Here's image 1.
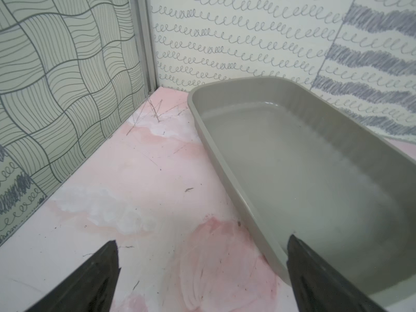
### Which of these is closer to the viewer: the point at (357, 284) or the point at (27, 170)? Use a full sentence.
Looking at the point at (357, 284) and the point at (27, 170), what sits nearer the lens is the point at (357, 284).

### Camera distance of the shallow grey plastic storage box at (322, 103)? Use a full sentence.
The camera sees the shallow grey plastic storage box at (322, 103) at a depth of 13.3 inches.

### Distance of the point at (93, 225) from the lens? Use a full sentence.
From the look of it, the point at (93, 225) is 8.5 inches from the camera.

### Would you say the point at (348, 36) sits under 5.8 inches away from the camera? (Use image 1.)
No

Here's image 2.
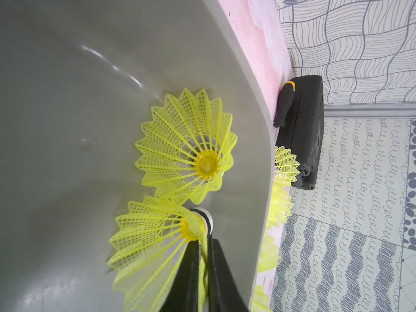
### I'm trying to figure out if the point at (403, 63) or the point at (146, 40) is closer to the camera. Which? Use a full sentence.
Comparing the point at (403, 63) with the point at (146, 40), the nearer to the camera is the point at (146, 40).

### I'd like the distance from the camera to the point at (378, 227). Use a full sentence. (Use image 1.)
The camera sees the point at (378, 227) at a depth of 9.5 inches.

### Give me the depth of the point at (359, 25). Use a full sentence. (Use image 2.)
From where the picture was taken, the point at (359, 25) is about 12.4 inches away.

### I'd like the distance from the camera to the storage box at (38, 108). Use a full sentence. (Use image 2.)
The storage box at (38, 108) has a depth from the camera of 2.7 inches.

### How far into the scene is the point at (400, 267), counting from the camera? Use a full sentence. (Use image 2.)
The point at (400, 267) lies at roughly 17.5 inches from the camera.

